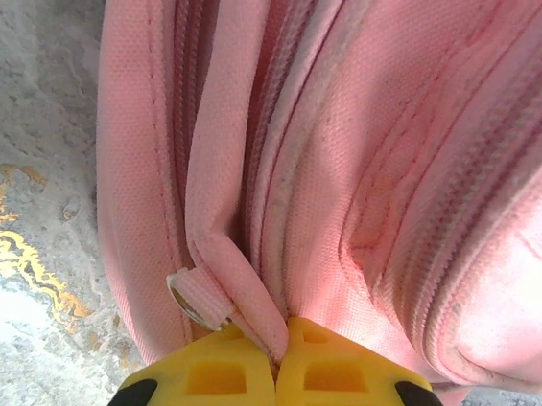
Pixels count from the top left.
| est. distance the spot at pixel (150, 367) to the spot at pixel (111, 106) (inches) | 2.1 |
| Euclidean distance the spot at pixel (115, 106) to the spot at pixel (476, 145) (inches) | 2.9 |
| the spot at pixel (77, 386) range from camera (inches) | 5.1 |
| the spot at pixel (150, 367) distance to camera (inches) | 2.7 |
